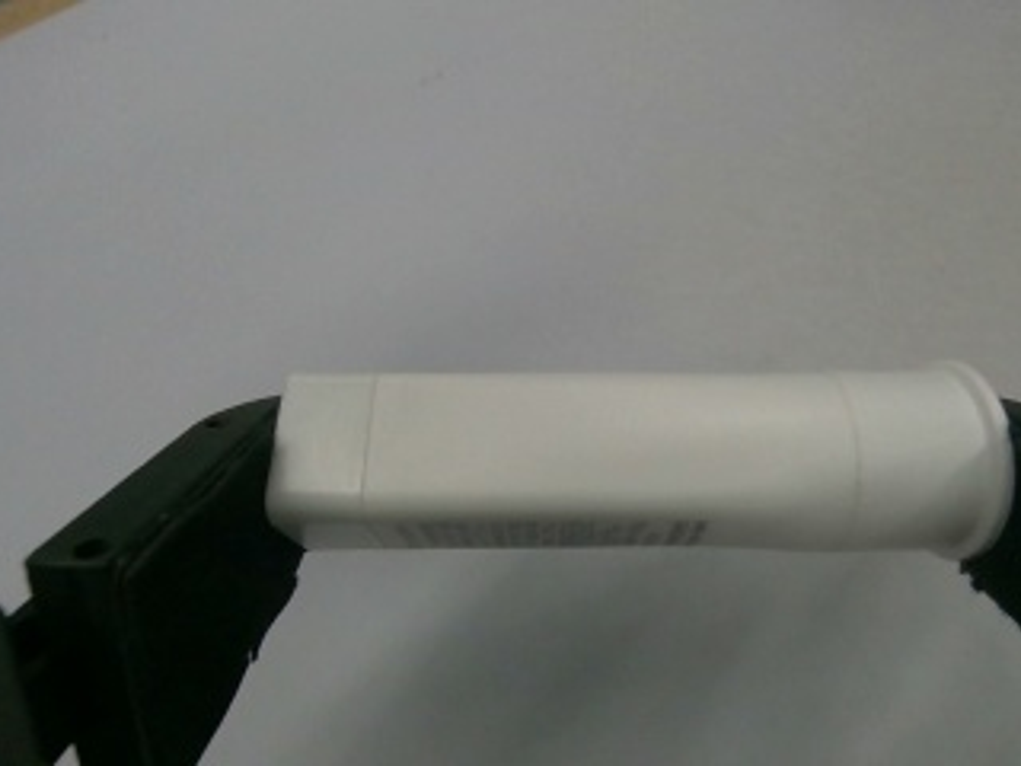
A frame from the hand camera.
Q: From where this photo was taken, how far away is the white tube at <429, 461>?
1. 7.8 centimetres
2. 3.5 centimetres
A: 1.
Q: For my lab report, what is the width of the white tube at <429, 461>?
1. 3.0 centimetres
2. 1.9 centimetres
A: 2.
